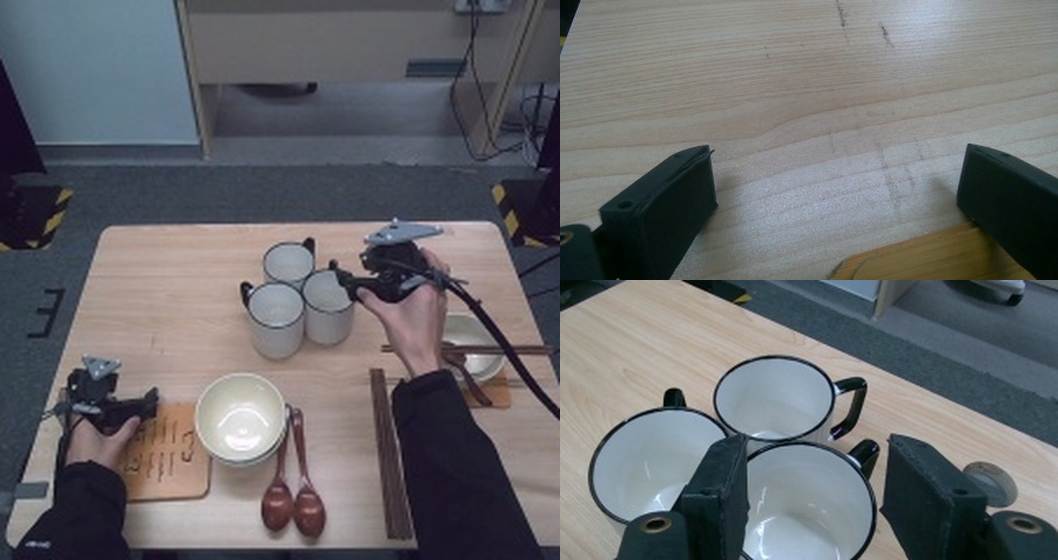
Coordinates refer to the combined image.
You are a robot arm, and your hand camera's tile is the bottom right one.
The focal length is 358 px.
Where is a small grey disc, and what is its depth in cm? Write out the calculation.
Location: (989, 481)
Edge pixels: (977, 461), (1010, 504)
Size in pixels = √((1010 − 977)² + (504 − 461)²) = 54 px
Actual size ≈ 4.8 cm
Distance = focal length × actual size ÷ size in pixels = 358 × 4.8 ÷ 54 = 31.8 cm
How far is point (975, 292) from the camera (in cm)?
167.1
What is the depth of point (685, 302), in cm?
49.9
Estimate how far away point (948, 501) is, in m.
0.070
